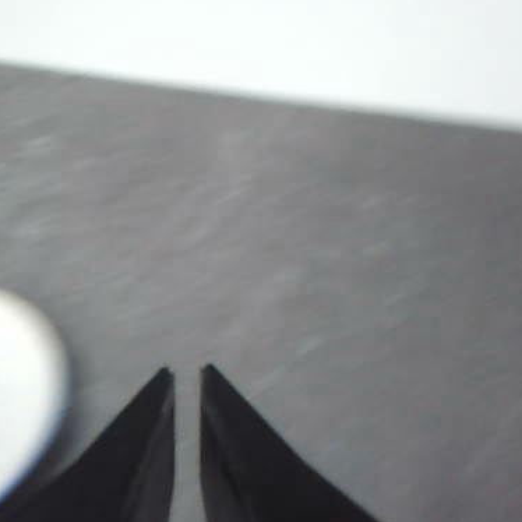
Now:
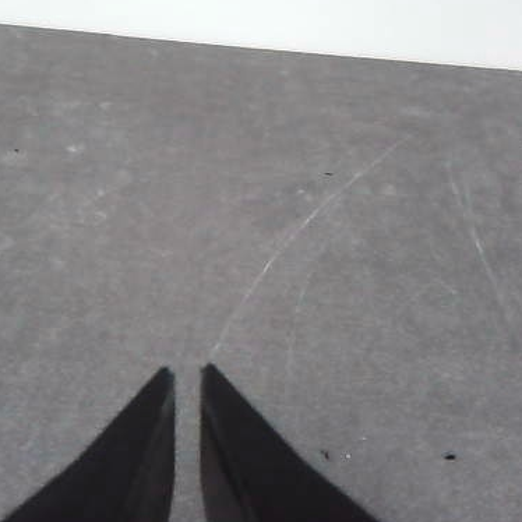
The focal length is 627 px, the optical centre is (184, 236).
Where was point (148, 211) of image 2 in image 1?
[435, 320]
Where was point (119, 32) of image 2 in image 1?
[430, 112]
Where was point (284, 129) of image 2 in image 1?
out of view
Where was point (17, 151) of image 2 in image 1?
[333, 245]
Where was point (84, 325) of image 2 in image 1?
[375, 418]
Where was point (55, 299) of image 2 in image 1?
[355, 391]
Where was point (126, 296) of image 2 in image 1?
[409, 399]
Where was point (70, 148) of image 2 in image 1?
[375, 246]
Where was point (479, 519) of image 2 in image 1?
out of view
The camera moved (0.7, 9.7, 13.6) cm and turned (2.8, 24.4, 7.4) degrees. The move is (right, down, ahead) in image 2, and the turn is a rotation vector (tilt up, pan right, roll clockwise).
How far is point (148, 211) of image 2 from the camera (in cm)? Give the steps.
Match in image 1: (435, 320)
Lens distortion: small
With the camera's turn undone = (435, 320) rotated by (-2.8, -24.4, -7.4) degrees = (167, 330)
Disparity in y = 330 − 211 = 119 px
Pixels from centre = 330 − 236 = 94 px
Depth = (focal length × move down − pixels from centre × move ahead) ÷ disparity = (627 × 9.7 − 94 × 13.6) ÷ 119 = (6081.9 − 1278.4) ÷ 119 = 4803.5 ÷ 119 = 40.4 cm
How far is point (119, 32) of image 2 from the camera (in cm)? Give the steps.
Match in image 1: (430, 112)
Lens distortion: small
With the camera's turn undone = (430, 112) rotated by (-2.8, -24.4, -7.4) degrees = (137, 139)
Disparity in y = 139 − 32 = 107 px
Pixels from centre = 139 − 236 = -97 px
Depth = (focal length × move down − pixels from centre × move ahead) ÷ disparity = (627 × 9.7 − (-97) × 13.6) ÷ 107 = (6081.9 − (-1319.2)) ÷ 107 = 7401.1 ÷ 107 = 69.2 cm
